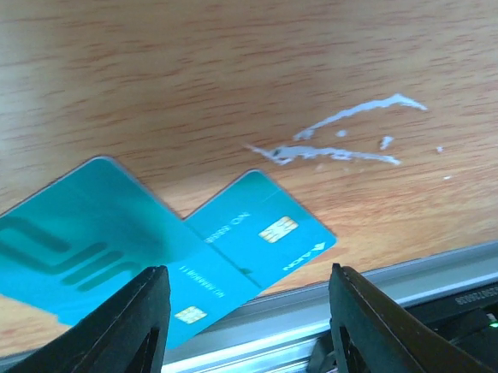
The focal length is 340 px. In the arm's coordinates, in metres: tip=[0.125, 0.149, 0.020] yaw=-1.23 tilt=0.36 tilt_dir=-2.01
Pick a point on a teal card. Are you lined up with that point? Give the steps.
Teal card: pixel (254, 223)
Spot straight below the gripper: (236, 240)
Gap right in the image ≈ 0.006 m
Gap up in the image ≈ 0.006 m
Image right, in the arm's axes = (cos(yaw), sin(yaw)) = (cos(-1.23), sin(-1.23)) = (0.334, -0.942)
Image up, in the arm's axes = (-sin(yaw), cos(yaw)) = (0.942, 0.334)
Move = gap right × image right + gap up × image up = 0.006 × (0.334, -0.942) + 0.006 × (0.942, 0.334) = (0.008, -0.004) m
Target = tip + move = (0.125, 0.149) + (0.008, -0.004) = (0.133, 0.145) m
Distance to move = √(0.008² + (-0.004)²) = 0.009 m
Lined up (within 0.02 m)? 0.009 < 0.02, so yes
